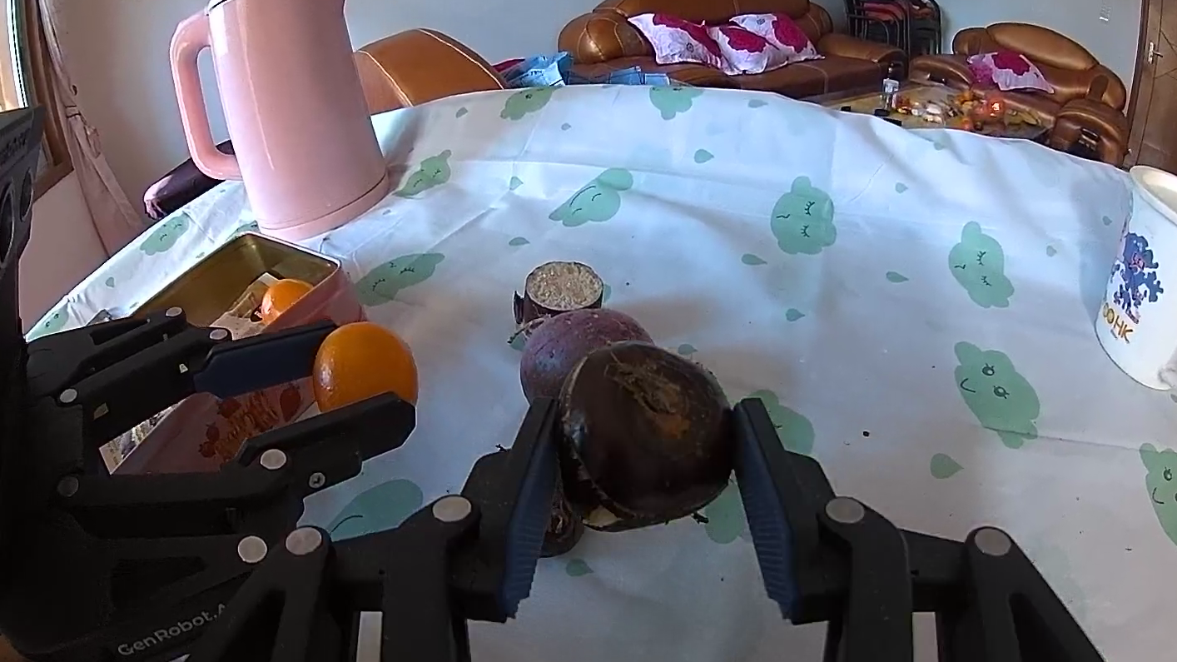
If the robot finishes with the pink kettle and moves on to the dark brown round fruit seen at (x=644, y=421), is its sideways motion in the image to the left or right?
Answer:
Right.
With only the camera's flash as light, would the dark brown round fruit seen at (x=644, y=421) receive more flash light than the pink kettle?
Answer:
Yes.
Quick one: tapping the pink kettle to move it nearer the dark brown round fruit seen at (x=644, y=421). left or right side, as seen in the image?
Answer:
Left.
